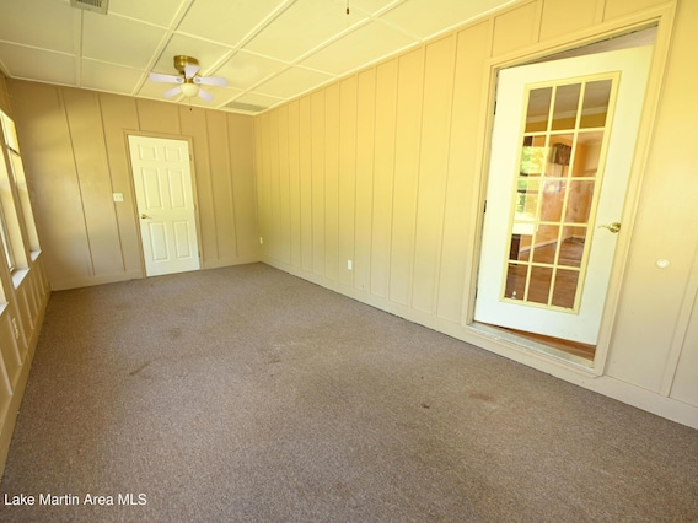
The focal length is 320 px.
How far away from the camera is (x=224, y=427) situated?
1.83 m

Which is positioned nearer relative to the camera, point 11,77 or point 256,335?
point 256,335

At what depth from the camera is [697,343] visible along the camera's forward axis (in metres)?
1.81

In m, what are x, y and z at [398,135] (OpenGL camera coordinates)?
(0.50, 1.27, -3.19)

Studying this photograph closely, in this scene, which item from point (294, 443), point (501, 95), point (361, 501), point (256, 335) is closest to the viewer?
point (361, 501)

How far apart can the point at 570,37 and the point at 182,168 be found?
5.01 meters

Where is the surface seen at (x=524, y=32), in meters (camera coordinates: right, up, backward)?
(1.26, 1.65, -2.26)

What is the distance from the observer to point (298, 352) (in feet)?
8.82

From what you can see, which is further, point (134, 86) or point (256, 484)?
point (134, 86)

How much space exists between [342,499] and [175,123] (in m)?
5.33

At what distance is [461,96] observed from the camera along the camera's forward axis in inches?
105

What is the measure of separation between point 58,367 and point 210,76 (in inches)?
123

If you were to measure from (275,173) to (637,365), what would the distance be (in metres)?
4.83

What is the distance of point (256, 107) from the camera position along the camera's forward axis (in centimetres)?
489

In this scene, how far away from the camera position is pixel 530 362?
249cm

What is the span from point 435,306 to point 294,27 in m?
2.71

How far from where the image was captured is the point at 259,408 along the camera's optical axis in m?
1.99

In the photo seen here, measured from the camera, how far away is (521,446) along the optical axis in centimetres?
172

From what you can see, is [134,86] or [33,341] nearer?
[33,341]

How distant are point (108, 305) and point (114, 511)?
305cm

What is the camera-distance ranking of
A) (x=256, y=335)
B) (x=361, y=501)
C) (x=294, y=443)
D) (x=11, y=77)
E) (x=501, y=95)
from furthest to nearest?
1. (x=11, y=77)
2. (x=256, y=335)
3. (x=501, y=95)
4. (x=294, y=443)
5. (x=361, y=501)

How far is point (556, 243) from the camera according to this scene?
8.04 feet

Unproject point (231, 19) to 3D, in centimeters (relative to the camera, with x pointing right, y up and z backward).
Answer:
(-90, 186, -241)
